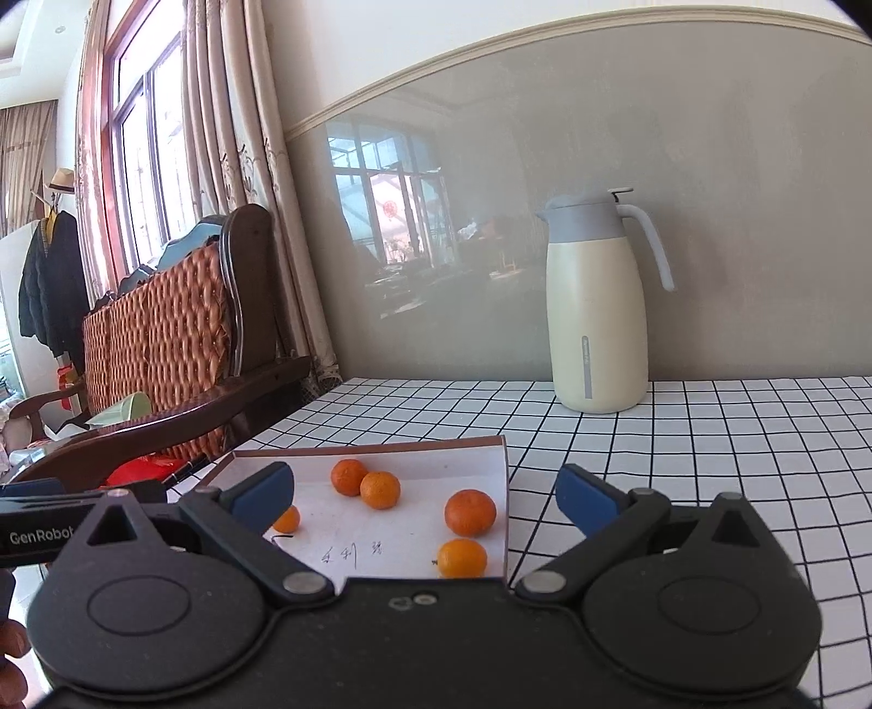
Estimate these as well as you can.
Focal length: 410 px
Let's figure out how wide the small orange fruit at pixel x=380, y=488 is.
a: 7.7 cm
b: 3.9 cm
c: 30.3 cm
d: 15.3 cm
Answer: b: 3.9 cm
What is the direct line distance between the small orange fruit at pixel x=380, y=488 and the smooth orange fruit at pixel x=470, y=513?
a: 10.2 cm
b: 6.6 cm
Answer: a: 10.2 cm
